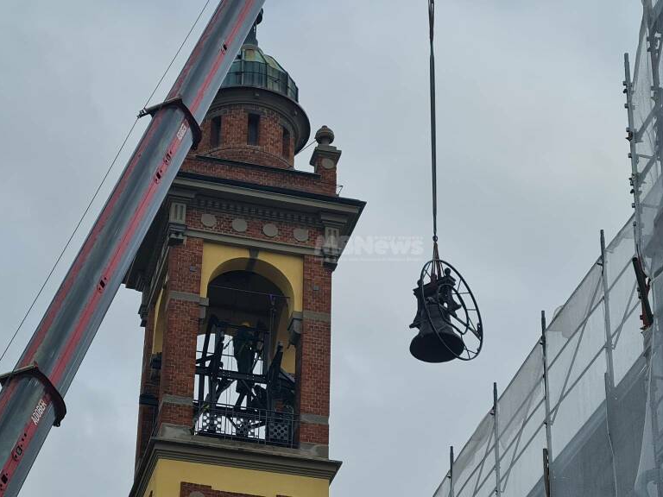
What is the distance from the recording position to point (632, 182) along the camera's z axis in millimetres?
19913

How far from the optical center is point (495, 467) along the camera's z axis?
2536 centimetres

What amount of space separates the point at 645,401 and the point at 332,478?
1424 centimetres

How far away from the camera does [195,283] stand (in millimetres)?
34599

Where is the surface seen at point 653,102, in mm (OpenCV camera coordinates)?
(3659, -1661, 19612)

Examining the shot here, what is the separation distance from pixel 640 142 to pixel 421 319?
12.5 feet

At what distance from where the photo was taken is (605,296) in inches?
838

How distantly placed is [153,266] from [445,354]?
615 inches

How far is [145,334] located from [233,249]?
138 inches

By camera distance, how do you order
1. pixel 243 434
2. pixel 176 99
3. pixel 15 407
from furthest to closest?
pixel 243 434 > pixel 176 99 > pixel 15 407

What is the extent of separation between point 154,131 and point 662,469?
8.69 m

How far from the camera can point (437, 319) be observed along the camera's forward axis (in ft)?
72.5

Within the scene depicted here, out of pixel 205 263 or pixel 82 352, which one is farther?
pixel 205 263

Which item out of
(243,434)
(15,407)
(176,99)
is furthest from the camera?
(243,434)

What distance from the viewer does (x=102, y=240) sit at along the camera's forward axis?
20.3 m

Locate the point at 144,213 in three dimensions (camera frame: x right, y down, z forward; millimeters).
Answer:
(-2272, -425, 21149)

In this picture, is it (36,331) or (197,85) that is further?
(197,85)

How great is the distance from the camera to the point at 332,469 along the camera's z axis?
3266cm

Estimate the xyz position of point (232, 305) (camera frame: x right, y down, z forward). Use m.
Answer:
(-2.07, 1.18, 36.37)

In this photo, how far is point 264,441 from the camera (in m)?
33.3

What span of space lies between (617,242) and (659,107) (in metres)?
2.75

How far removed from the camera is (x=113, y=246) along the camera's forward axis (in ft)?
66.7

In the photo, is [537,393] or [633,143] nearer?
[633,143]
